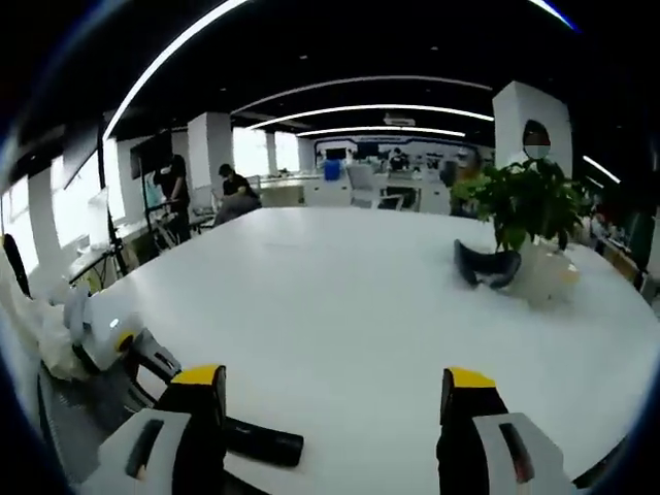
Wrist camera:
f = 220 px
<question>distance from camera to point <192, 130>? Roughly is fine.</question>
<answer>2.91 meters</answer>
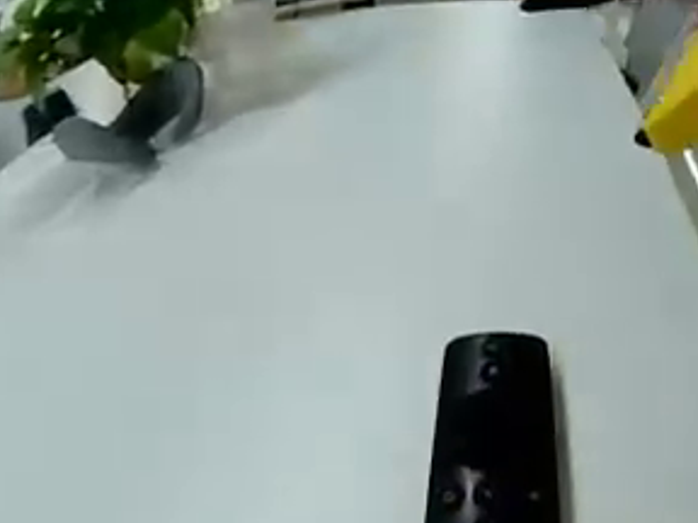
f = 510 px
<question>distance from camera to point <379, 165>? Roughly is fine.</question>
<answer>0.36 meters</answer>
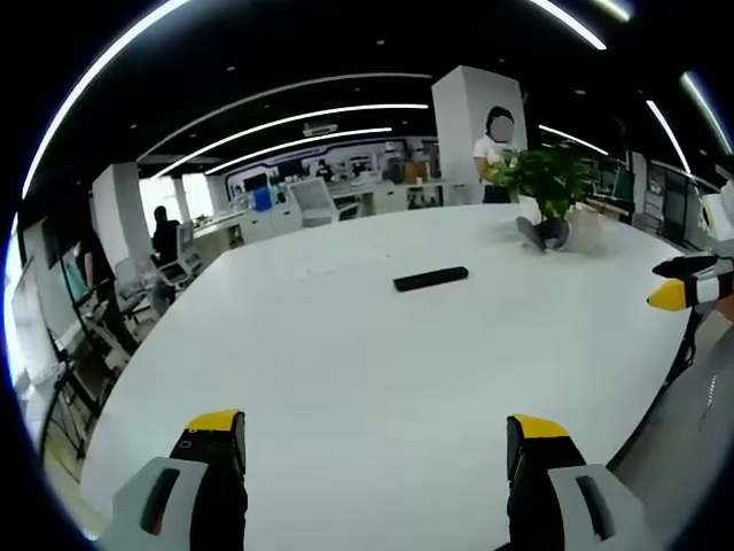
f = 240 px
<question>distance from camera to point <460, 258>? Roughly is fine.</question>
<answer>0.54 meters</answer>
